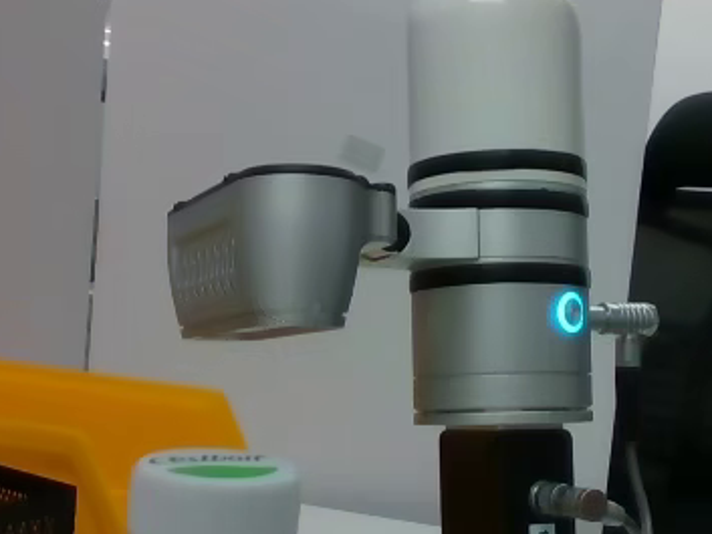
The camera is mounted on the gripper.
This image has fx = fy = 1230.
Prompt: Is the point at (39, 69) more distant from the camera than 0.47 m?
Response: yep

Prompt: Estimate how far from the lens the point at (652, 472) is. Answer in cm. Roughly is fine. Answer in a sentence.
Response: The point at (652, 472) is at a depth of 218 cm.

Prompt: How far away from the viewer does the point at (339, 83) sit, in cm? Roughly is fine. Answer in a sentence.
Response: Along the camera's viewing axis, the point at (339, 83) is 89 cm out.

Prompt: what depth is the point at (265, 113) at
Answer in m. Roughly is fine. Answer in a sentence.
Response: The distance between the lens and the point at (265, 113) is 0.90 m.

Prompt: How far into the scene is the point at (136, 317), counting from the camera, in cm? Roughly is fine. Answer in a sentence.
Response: Looking through the camera, the point at (136, 317) is about 92 cm away.

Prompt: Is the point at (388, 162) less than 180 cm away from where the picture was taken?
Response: yep

